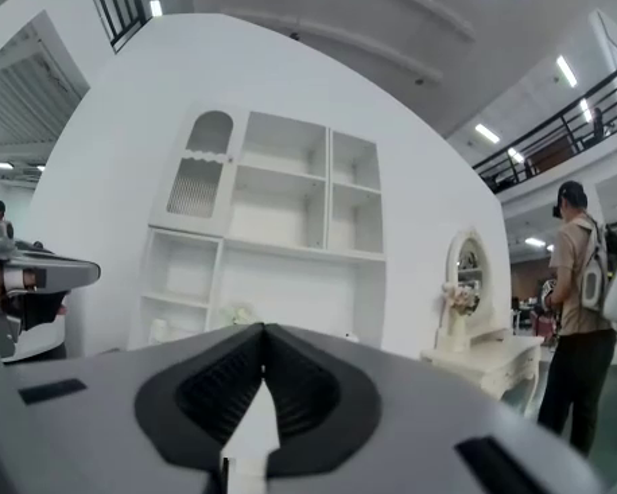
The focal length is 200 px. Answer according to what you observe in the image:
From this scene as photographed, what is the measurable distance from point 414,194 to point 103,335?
6.655 feet

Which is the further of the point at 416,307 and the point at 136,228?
the point at 416,307

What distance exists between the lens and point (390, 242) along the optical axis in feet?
4.021

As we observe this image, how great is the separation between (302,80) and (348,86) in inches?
16.14

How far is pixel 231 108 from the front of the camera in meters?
0.768

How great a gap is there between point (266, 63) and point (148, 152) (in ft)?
3.800

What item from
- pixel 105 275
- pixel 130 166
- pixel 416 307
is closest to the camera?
pixel 105 275

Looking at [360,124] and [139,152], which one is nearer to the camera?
[139,152]

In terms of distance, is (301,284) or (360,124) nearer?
(301,284)

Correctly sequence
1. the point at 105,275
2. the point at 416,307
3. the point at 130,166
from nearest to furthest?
the point at 105,275, the point at 130,166, the point at 416,307

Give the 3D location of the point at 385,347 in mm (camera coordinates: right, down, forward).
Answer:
(450, 573, 1117)

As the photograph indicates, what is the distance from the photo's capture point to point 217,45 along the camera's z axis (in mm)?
1103

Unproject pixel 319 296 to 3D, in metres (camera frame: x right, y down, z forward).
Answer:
(0.060, 0.251, 1.033)

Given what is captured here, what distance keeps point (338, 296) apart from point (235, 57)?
1885 millimetres

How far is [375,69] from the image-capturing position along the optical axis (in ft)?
12.078

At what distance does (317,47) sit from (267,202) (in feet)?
15.226

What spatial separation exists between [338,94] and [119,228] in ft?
5.732

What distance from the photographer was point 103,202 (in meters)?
0.716

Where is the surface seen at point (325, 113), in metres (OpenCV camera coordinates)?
(0.149, -0.922, 1.257)

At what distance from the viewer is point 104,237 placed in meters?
0.704

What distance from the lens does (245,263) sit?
936mm

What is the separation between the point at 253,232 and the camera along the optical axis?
38.09 inches

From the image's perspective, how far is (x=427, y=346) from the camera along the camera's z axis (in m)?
1.232
